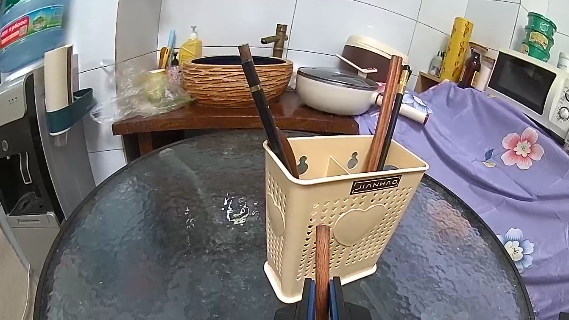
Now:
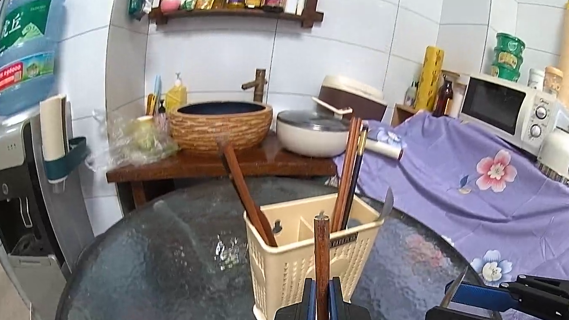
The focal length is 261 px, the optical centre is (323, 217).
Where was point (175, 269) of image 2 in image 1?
[177, 219]
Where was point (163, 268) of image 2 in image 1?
[164, 218]
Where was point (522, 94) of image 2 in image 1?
[553, 75]
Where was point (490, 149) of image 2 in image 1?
[517, 125]
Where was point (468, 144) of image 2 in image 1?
[495, 118]
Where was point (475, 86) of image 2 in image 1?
[503, 62]
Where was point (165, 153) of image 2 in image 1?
[176, 104]
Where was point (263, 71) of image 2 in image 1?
[284, 27]
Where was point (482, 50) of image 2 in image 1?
[512, 28]
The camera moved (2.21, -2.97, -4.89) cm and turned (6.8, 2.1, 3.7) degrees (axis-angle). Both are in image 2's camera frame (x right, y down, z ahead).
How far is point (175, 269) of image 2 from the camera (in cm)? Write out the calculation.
In image 1: (177, 219)
Lens distortion: too large to triangulate
Depth by eye ≈ 37.5 cm
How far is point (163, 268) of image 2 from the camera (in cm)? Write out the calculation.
In image 1: (164, 218)
Lens distortion: too large to triangulate
Depth by eye ≈ 37.0 cm
